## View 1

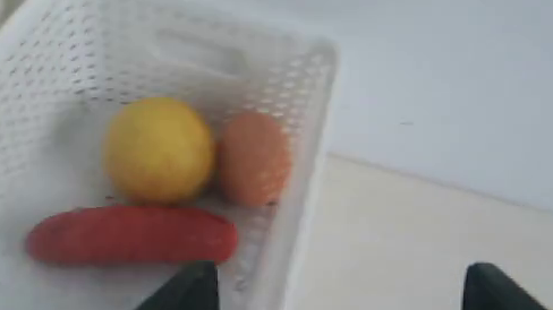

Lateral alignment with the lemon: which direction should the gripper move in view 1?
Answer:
Left
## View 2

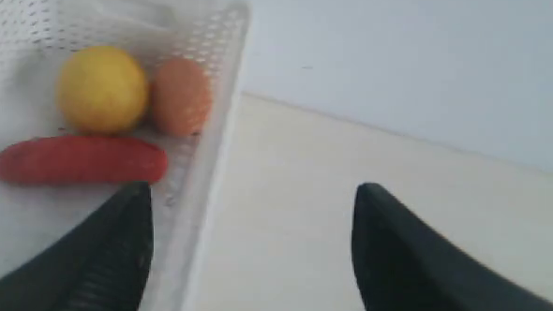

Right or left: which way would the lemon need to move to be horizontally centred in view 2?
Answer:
Right
